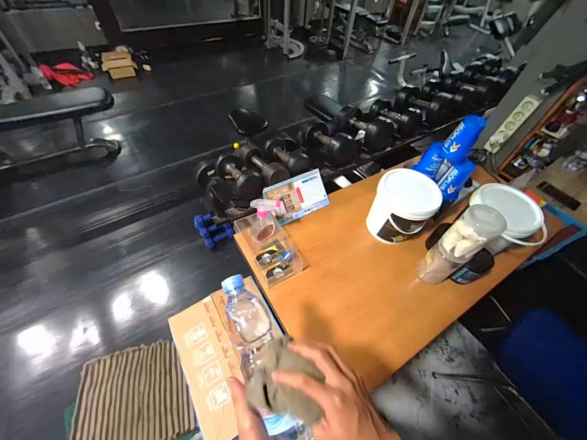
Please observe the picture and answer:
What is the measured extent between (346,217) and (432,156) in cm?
36.4

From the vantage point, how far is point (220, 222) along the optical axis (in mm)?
1304

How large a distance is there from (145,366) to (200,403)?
0.947 m

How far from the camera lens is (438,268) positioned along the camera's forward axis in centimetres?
79.7

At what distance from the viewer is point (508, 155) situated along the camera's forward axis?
1.328 m

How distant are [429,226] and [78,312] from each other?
2.021 m

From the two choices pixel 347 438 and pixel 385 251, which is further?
pixel 385 251

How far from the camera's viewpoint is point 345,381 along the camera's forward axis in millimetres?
304

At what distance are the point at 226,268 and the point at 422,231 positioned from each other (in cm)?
130.3

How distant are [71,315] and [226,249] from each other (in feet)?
3.266

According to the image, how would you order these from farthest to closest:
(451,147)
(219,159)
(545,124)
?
1. (545,124)
2. (219,159)
3. (451,147)

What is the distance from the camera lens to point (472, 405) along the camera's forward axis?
1378mm

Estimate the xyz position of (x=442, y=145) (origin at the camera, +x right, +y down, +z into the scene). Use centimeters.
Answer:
(49.2, -24.5, 83.4)

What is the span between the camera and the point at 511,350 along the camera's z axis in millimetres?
1525

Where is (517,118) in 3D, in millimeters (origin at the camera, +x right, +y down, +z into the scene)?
(1048, -475, 1184)

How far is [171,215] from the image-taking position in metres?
1.947

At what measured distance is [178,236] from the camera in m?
1.889

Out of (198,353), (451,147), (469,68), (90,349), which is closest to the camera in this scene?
(198,353)

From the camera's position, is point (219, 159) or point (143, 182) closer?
point (219, 159)

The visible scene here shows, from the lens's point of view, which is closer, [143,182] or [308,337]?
[308,337]

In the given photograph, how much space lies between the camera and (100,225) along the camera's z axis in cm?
215.6

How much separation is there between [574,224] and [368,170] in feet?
4.618

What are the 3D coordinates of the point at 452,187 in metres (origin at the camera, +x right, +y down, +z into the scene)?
(0.538, -0.111, 0.854)
